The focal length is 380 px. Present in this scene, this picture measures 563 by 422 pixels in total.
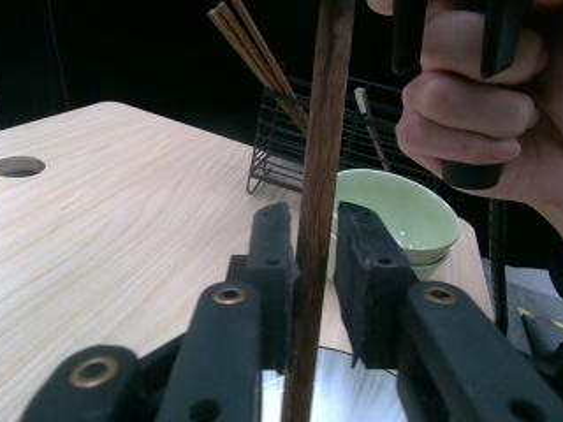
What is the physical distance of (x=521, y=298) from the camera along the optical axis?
1613 millimetres

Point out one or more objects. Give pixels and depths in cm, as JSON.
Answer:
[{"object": "stick", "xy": [317, 176], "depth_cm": 9.3}]

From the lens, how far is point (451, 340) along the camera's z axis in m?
0.061

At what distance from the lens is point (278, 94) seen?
1.282 feet

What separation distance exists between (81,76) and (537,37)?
1542mm

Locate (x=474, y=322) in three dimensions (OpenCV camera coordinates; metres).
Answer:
(0.033, 0.019, 0.065)

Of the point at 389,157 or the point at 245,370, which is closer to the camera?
the point at 245,370

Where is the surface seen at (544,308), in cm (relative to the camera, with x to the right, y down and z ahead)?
(108.7, 40.4, 157.9)

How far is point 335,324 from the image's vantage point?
0.316 meters

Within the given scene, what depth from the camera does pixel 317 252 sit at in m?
0.093

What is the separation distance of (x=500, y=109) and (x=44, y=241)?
1.123ft

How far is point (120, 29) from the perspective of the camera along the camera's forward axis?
1.237 metres

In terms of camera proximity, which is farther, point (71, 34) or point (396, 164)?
point (71, 34)

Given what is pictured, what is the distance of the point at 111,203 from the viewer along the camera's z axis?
0.389 meters

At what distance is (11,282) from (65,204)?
0.109m

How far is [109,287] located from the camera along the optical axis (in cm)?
29.6

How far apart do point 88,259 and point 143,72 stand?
3.734 ft

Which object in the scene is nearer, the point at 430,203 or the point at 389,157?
the point at 430,203
